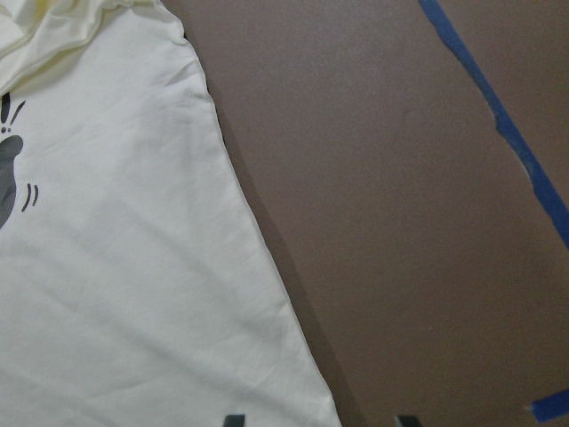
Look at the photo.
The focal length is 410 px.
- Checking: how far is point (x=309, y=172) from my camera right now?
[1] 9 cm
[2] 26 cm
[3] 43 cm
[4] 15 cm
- 2
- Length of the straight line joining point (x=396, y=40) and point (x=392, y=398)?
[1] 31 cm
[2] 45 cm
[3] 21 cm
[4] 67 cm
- 3
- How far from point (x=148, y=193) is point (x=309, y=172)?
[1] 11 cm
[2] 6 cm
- 1
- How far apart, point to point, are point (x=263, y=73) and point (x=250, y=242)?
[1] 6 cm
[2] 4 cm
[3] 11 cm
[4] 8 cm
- 3
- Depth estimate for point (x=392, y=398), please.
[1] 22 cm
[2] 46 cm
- 1
